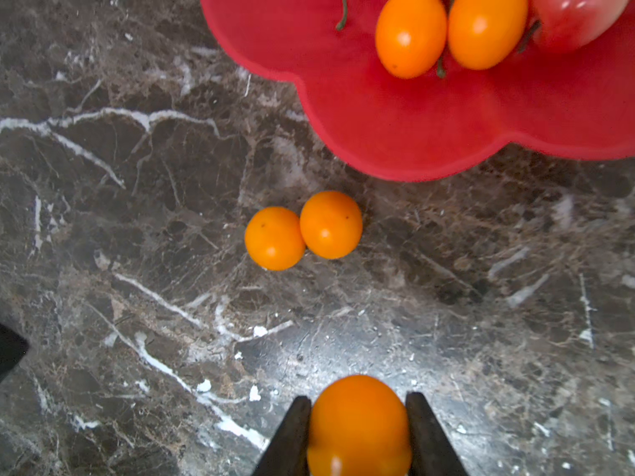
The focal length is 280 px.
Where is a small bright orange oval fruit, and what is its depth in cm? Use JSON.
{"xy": [412, 21], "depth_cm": 12.5}
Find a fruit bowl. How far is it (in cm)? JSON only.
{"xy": [613, 100], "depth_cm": 10.2}
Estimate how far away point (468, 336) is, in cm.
15.3
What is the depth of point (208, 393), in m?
0.194
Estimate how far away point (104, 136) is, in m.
0.207
